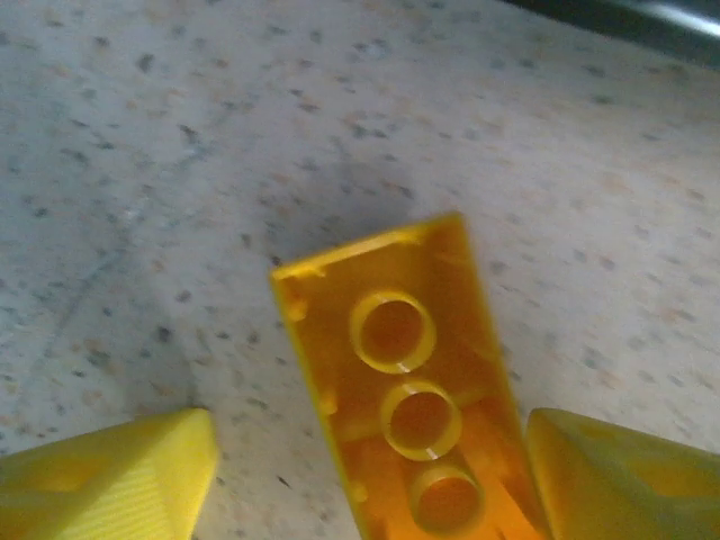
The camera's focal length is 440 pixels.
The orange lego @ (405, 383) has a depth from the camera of 7.3 cm.
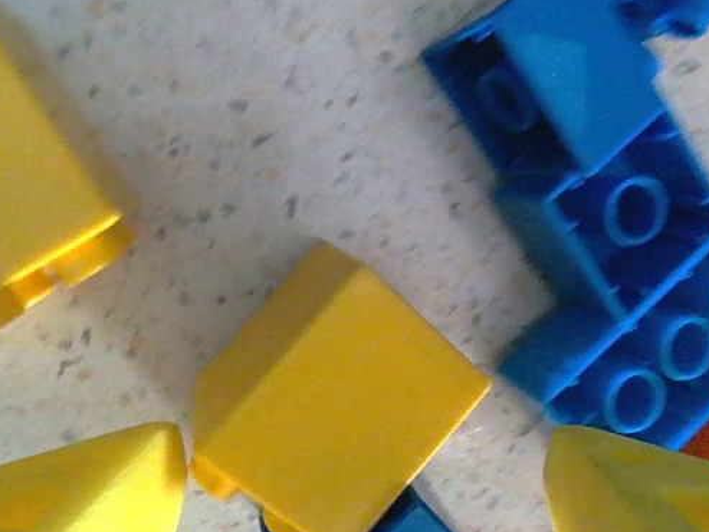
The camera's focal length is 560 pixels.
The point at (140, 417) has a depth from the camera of 11.1 cm.
